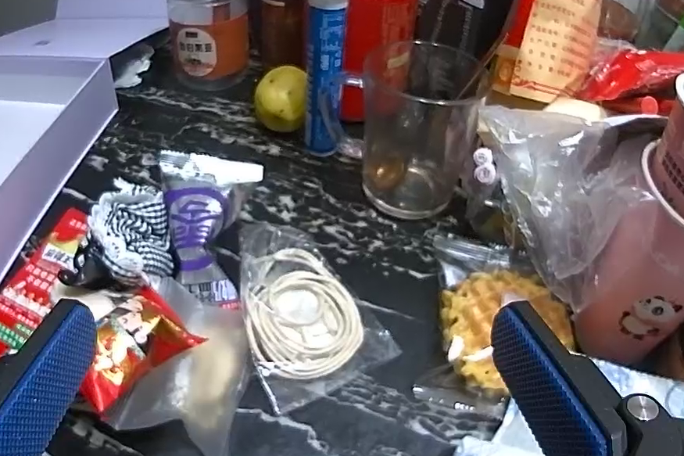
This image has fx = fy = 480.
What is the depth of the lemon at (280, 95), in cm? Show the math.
Real size: about 5.6 cm
Edge pixels: (280, 66), (280, 131)
Apparent size = 131 - 66 = 65 px
Depth = focal length * real size / apparent size = 480 * 5.6 / 65 = 41.4 cm
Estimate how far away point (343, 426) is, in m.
0.232
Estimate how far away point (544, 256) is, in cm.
22.8
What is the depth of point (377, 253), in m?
0.329
